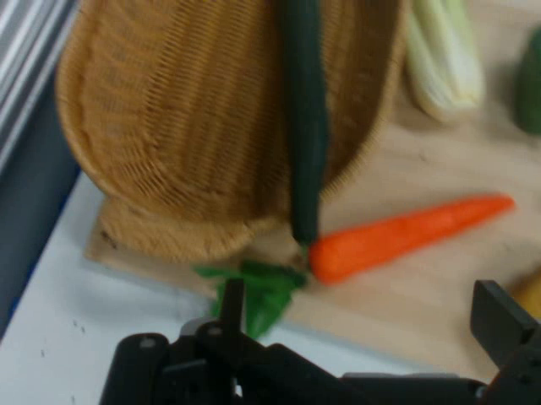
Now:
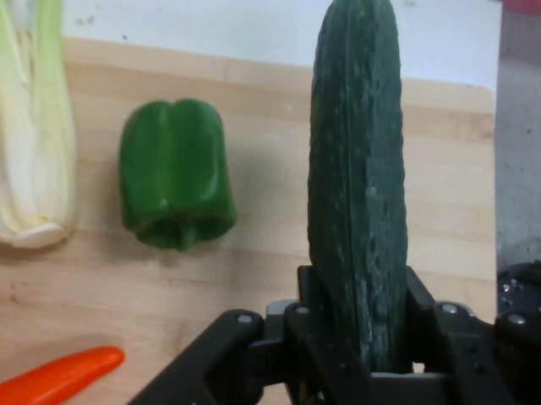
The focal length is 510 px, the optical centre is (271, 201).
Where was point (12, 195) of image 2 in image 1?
[451, 79]
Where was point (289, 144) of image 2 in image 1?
out of view
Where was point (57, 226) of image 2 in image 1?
[477, 105]
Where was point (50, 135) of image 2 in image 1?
[470, 43]
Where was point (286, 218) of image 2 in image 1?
out of view
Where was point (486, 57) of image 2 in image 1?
out of view
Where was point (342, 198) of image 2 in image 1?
out of view
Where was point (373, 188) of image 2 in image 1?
out of view
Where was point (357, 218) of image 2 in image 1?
out of view
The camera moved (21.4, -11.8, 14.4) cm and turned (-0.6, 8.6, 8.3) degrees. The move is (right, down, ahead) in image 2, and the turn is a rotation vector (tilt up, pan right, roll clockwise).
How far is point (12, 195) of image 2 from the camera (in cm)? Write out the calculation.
In image 1: (451, 79)
Lens distortion: small
Without the rotation = (451, 79) rotated by (0.6, -8.6, -8.3) degrees = (350, 60)
Disparity in x = 350 − 12 = 338 px
Pixels from centre = 350 − 271 = 79 px
Depth = (focal length × move right − pixels from centre × move ahead) / disparity = (510 × 21.4 − 79 × 14.4) / 338 = (10914 − 1137.6) / 338 = 9776.4 / 338 = 28.9 cm
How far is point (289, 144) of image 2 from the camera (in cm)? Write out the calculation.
In image 1: out of view, so can't triangulate
Depth by eye ≈ 34.8 cm
